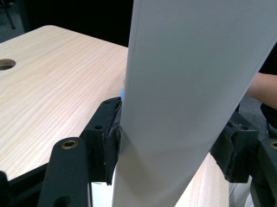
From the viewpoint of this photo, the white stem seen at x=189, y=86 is 6.8 cm away.
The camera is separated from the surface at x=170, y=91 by 7.0 cm.
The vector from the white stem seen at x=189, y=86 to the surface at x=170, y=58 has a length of 1.3 cm.
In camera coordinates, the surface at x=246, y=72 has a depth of 6.2 cm.
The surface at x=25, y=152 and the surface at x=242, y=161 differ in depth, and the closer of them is the surface at x=242, y=161.
